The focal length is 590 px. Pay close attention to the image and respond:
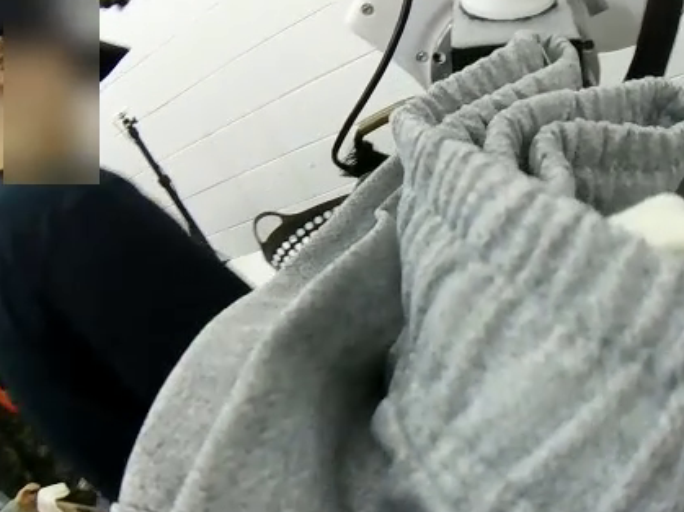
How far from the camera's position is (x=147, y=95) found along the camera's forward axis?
2162mm

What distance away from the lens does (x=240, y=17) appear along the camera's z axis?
6.077 feet

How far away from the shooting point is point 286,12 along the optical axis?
1792 millimetres

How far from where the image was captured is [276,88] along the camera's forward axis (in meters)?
1.952
